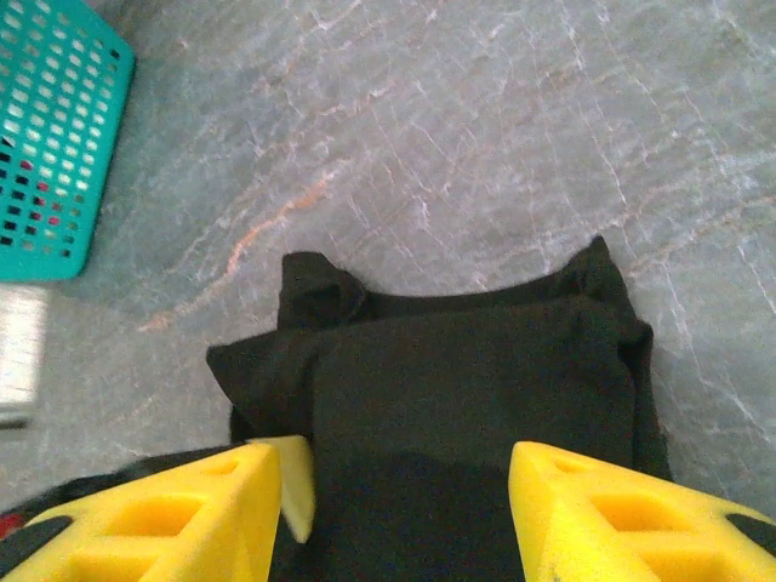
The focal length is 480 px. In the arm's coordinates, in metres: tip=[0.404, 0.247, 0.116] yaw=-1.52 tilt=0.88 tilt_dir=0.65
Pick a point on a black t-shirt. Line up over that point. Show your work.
Black t-shirt: at (474, 376)
Going straight down, the gripper lands at: (520, 439)
Gap right in the picture ~ -0.014 m
Gap up in the picture ~ 0.021 m
Picture right, in the arm's axes = (cos(yaw), sin(yaw)) = (cos(-1.52), sin(-1.52)) = (0.051, -0.999)
Picture up, in the arm's axes = (-sin(yaw), cos(yaw)) = (0.999, 0.051)
Move = gap right * picture right + gap up * picture up = -0.014 * (0.051, -0.999) + 0.021 * (0.999, 0.051) = (0.020, 0.015) m
Target = tip + move = (0.404, 0.247) + (0.020, 0.015) = (0.424, 0.262) m
Distance to move = sqrt(0.020**2 + 0.015**2) = 0.025 m
Already lined up (within 0.02 m)? 0.025 >= 0.02, so no
